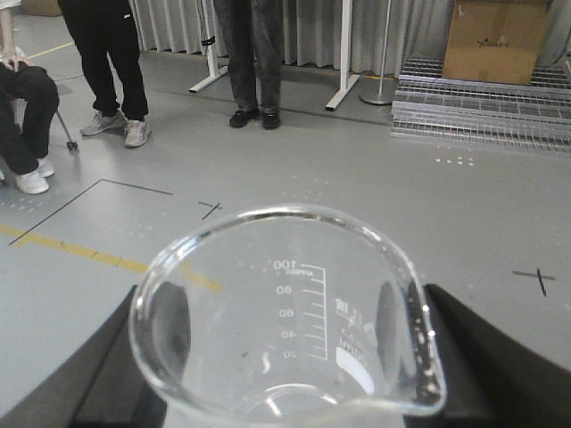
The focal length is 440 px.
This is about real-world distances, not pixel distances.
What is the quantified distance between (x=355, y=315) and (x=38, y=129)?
2330 millimetres

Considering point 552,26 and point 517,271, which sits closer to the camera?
point 517,271

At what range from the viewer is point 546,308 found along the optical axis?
1468 mm

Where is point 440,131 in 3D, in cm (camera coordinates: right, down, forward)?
(90.7, -39.2, 257.4)

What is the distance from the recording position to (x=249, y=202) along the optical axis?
201.3 centimetres

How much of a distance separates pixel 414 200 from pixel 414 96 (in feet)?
3.05

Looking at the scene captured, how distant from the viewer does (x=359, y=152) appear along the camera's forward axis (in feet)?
7.87

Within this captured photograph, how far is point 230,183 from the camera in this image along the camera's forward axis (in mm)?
2171

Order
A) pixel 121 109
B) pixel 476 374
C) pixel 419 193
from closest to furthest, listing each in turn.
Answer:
pixel 476 374
pixel 419 193
pixel 121 109

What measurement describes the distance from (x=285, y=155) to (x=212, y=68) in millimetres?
1374

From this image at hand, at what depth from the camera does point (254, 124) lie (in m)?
2.74

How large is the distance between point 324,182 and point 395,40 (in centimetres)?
162.2

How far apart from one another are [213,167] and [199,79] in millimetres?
1401

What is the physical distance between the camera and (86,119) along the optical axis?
2.86 meters

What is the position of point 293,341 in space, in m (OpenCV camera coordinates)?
(0.003, 0.046, 0.143)

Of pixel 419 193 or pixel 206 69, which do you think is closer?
pixel 419 193

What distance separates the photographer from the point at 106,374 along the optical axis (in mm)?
88

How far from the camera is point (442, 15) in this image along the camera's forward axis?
10.264ft

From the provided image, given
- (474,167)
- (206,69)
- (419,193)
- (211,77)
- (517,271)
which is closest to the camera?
(517,271)

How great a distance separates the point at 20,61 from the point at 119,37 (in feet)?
1.56

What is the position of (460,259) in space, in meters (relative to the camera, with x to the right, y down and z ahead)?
(0.668, 0.229, 1.677)

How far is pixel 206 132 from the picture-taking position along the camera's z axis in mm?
2659
